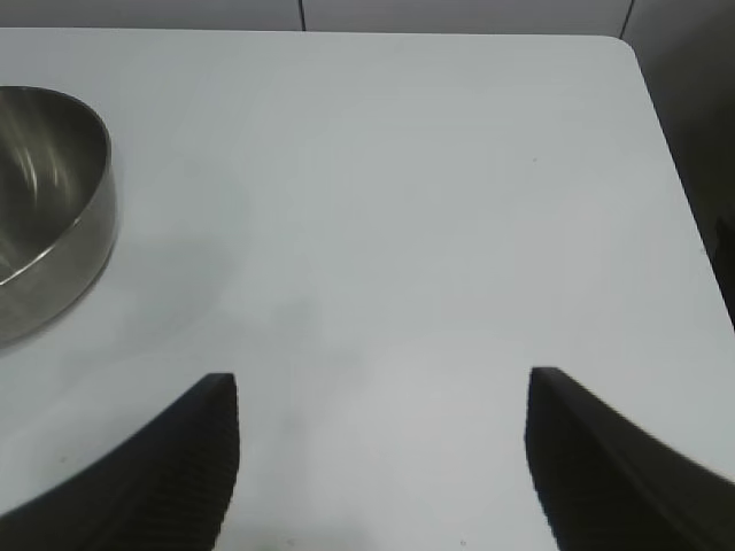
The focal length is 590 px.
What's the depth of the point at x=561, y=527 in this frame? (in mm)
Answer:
105 millimetres.
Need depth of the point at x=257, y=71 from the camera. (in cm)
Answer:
60.7 centimetres.
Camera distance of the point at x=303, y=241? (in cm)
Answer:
44.8 centimetres.
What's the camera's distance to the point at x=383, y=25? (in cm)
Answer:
68.0 centimetres.
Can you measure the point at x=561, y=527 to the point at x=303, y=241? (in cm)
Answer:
36.0 centimetres.
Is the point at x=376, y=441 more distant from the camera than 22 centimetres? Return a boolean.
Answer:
True
